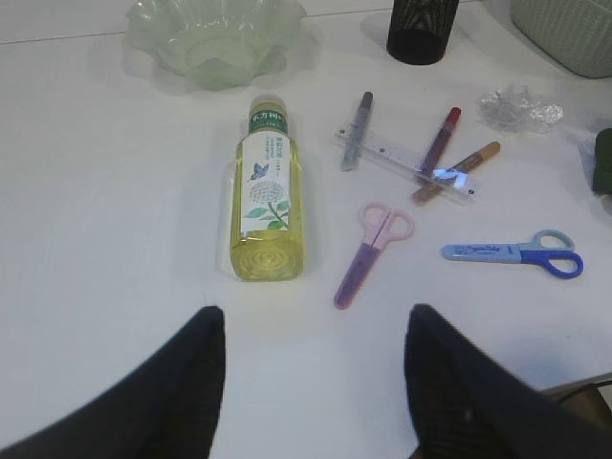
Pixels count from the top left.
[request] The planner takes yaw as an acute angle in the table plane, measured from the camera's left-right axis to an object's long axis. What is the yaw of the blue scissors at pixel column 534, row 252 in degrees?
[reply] 1 deg
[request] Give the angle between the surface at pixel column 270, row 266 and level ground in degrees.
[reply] 86 deg
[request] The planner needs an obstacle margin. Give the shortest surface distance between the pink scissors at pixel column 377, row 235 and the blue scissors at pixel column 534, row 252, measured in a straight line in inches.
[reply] 1.3 in
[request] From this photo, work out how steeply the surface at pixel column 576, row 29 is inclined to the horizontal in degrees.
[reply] 80 deg
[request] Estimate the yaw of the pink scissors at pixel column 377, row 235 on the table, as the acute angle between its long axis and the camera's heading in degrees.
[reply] 20 deg
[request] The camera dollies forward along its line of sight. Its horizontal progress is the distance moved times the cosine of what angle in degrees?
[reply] 52 deg
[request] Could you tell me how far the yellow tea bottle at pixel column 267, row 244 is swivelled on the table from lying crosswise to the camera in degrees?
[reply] 88 deg
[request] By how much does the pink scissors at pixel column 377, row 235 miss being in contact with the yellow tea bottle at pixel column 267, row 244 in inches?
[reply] 1.3 in
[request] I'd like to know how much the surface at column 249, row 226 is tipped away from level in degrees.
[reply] 14 deg
